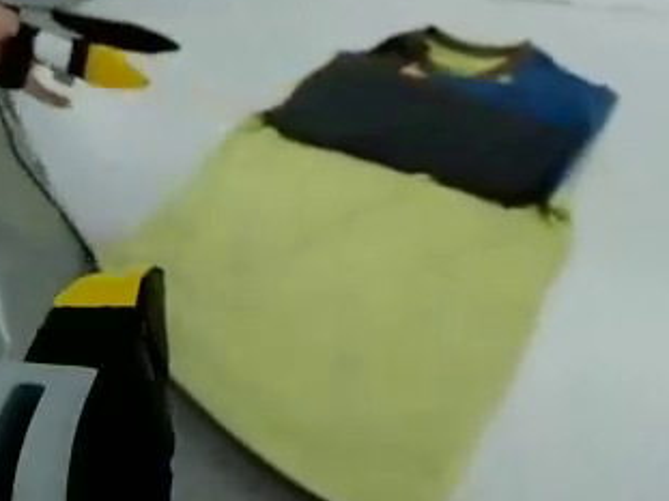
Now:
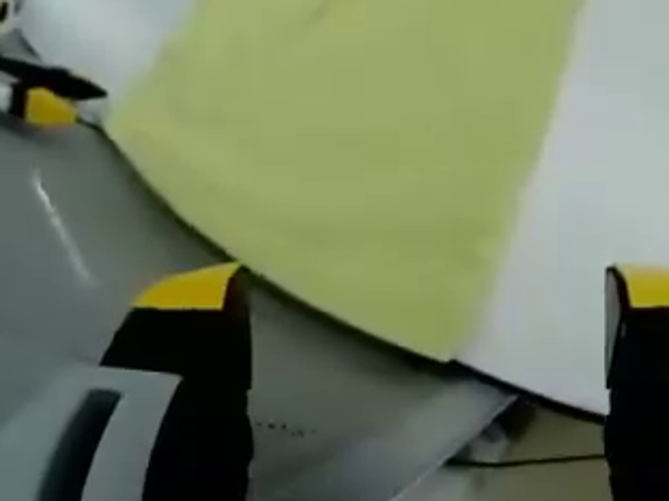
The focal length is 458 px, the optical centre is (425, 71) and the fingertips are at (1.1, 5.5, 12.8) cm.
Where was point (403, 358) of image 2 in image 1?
out of view
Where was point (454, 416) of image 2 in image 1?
out of view
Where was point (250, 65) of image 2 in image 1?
[254, 264]
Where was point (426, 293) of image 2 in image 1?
[399, 493]
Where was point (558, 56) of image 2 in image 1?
[529, 327]
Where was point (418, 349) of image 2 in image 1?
out of view
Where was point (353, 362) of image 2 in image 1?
out of view
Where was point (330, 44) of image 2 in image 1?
[333, 269]
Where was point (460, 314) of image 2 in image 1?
out of view
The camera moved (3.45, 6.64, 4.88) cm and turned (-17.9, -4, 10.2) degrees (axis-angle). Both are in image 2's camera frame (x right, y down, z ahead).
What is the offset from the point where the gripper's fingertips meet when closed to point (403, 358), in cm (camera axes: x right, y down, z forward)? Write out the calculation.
Match in image 1: out of view, so can't triangulate
Depth by eye ≈ 16.0 cm
Right of the camera ≈ -0.9 cm
Down from the camera ≈ 11.7 cm
From the fingertips = (right, down, depth) − fingertips = (-0.9, 11.7, 16.0) − (1.1, 5.5, 12.8) = (-2.0, 6.2, 3.2) cm
Would the fingertips close on that exact spot? no
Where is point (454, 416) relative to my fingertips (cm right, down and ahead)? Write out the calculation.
Match in image 1: out of view, so can't triangulate
Depth by eye ≈ 13.6 cm
Right of the camera ≈ 1.1 cm
Down from the camera ≈ 13.0 cm
From the fingertips = (right, down, depth) − fingertips = (1.1, 13.0, 13.6) − (1.1, 5.5, 12.8) = (0.0, 7.5, 0.8) cm
Would the fingertips close on that exact spot? no
